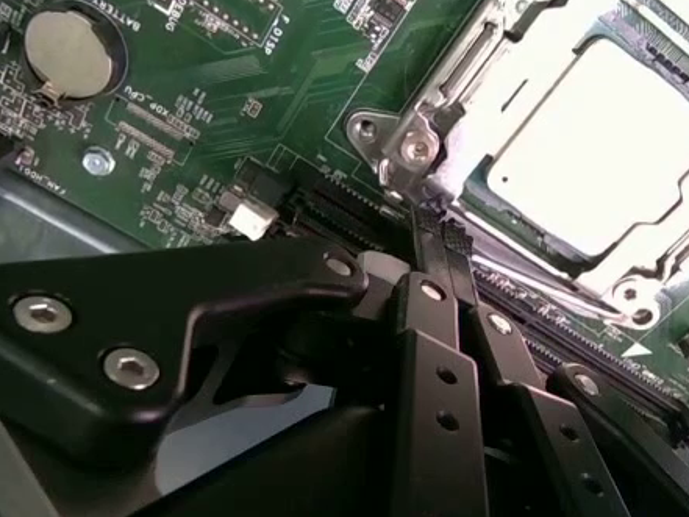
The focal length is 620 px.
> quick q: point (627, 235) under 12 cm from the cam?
no
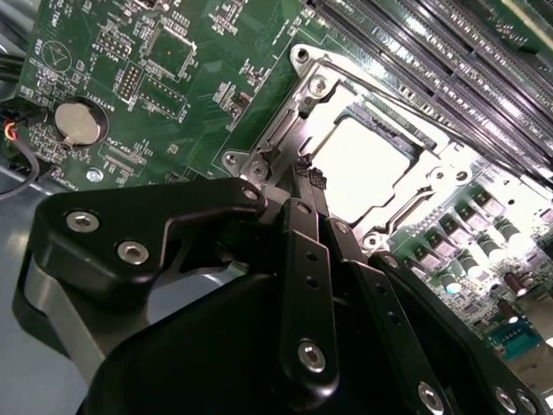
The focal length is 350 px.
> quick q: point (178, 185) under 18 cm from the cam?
yes
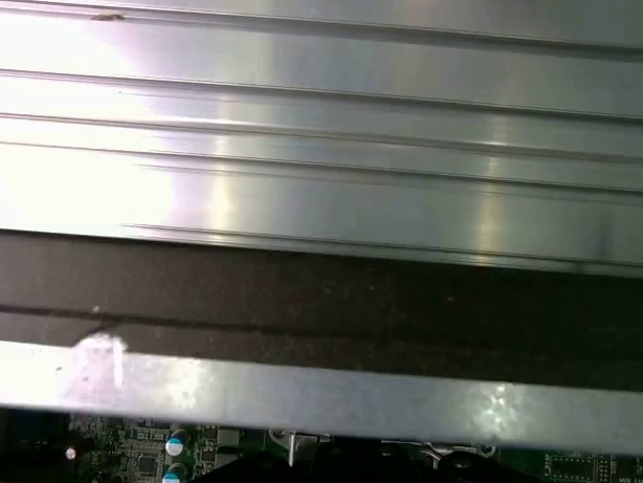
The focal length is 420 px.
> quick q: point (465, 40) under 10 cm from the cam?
no
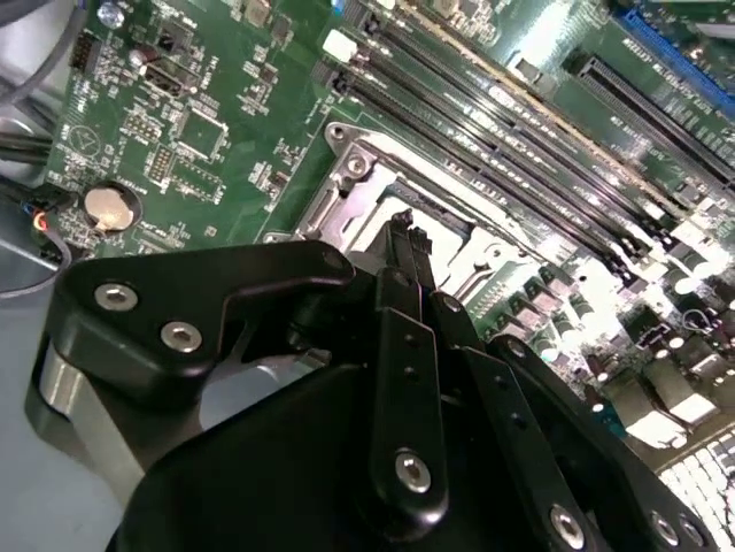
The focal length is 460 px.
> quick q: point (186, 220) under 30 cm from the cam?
yes
